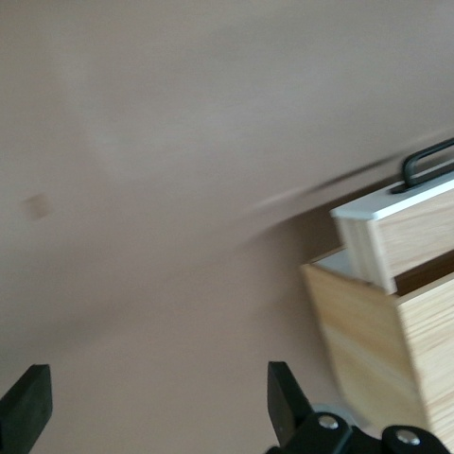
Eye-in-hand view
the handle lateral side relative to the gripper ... Right
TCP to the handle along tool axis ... 0.275 metres
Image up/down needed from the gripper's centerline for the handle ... Up
